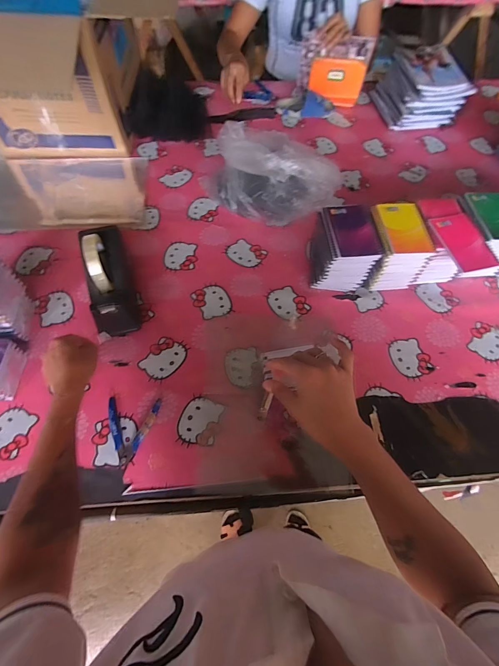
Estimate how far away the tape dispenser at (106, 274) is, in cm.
62.6
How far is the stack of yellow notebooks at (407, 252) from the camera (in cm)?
68.2
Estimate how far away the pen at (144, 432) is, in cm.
54.9
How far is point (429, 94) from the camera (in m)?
0.905
